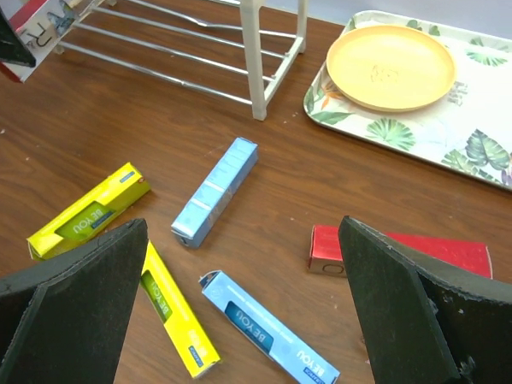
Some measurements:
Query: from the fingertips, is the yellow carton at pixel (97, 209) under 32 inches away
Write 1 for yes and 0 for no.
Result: 1
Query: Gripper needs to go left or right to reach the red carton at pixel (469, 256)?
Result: Right.
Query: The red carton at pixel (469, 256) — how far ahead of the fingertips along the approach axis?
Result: 3.5 inches.
